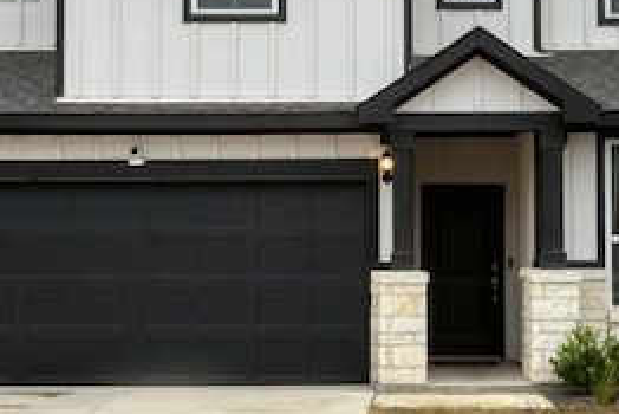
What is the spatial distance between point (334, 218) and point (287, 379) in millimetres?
1906

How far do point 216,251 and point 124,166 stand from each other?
1430 millimetres

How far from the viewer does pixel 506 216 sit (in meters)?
16.5

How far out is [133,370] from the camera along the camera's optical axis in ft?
48.4

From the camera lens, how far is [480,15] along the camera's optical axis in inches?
613

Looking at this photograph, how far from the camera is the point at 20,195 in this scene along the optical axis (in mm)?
14840

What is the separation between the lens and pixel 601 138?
14.9 metres

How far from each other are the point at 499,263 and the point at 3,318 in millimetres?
6297

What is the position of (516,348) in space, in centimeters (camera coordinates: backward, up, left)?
(-1638, -182, -266)

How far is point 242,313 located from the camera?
14633 millimetres

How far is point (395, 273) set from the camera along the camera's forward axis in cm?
1406

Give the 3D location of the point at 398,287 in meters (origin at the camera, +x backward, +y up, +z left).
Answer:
(-14.02, -0.88, -0.98)

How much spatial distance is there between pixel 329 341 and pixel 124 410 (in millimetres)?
2734

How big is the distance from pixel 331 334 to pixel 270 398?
128cm

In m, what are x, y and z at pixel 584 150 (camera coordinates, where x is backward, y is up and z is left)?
(-14.83, 0.66, -3.23)

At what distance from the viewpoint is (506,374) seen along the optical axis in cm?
1484

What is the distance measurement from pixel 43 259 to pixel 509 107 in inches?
220

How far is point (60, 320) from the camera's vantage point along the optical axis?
14780 millimetres
